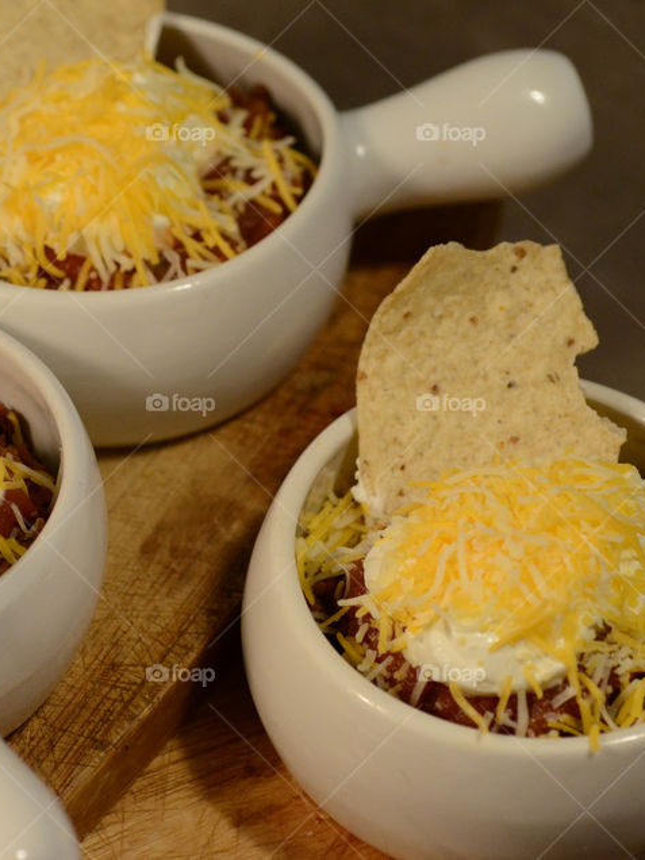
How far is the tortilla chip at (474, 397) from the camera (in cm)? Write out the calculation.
Edge pixels: (557, 247), (369, 519)
Physical size ≈ 7.6 cm
Apparent size = √((557 - 369)² + (519 - 247)²) = 331 px
Focal length ≈ 2590 px
Distance from the camera = focal length × physical size / apparent size = 2590 × 7.6 / 331 = 59.5 cm
